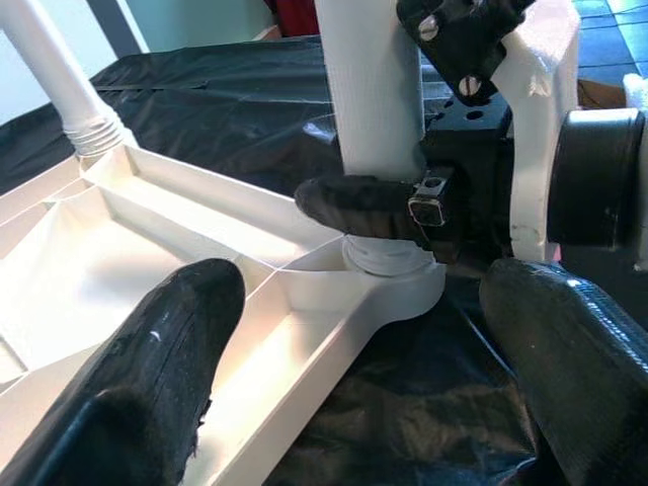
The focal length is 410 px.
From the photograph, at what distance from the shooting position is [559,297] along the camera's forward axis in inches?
2.87

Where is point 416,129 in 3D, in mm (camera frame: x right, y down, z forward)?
(34, -43, 156)

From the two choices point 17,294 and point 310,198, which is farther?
point 17,294

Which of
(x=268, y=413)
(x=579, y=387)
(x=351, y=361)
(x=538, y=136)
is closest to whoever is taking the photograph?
(x=579, y=387)

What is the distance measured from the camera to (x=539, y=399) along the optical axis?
7.7 centimetres

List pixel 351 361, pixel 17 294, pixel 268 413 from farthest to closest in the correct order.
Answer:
pixel 17 294
pixel 351 361
pixel 268 413

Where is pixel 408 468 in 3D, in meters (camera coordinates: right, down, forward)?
(0.030, 0.083, 0.152)

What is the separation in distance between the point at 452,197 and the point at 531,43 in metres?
0.048

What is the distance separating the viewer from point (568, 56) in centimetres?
11.3

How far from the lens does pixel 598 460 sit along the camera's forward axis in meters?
0.064

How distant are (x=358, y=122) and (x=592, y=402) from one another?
0.390 ft

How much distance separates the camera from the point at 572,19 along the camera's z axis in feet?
0.374

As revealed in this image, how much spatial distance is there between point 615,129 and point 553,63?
2.8 cm

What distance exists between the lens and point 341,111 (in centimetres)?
15.9

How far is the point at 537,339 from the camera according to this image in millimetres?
78

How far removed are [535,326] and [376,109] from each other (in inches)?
3.85

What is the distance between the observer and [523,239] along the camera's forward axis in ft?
0.414

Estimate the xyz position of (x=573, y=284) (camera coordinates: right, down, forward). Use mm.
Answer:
(44, 7, 74)

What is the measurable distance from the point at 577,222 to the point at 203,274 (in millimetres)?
106

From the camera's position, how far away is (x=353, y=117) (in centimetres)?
15.6

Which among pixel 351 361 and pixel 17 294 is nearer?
pixel 351 361

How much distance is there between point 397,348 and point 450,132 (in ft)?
0.333

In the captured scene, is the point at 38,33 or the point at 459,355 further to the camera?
the point at 38,33
